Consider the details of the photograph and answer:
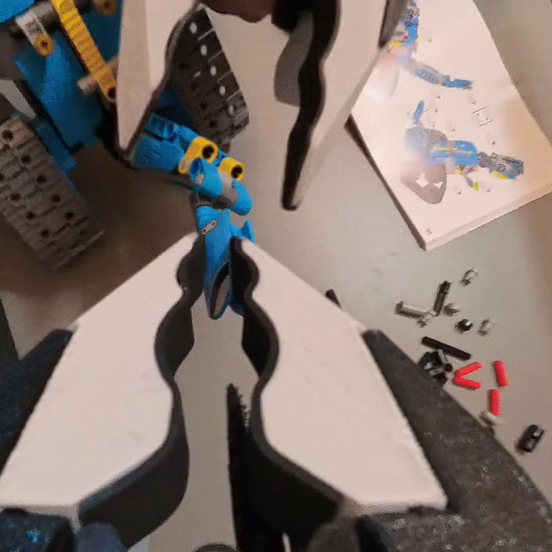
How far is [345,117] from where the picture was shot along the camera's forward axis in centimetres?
17.8

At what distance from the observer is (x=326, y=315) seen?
10.1 centimetres

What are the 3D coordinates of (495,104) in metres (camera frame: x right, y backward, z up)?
(0.155, -0.362, 0.125)

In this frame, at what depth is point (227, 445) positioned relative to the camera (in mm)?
270

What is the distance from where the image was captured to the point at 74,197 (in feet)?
0.818

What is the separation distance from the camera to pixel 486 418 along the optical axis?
30.0 centimetres

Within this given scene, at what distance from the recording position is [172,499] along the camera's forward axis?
0.239 ft

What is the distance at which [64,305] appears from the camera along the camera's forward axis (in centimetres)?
27.2

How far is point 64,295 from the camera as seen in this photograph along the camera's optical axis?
0.274 meters

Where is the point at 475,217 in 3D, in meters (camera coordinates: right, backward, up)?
(0.133, -0.338, 0.040)

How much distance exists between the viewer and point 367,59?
0.172 metres
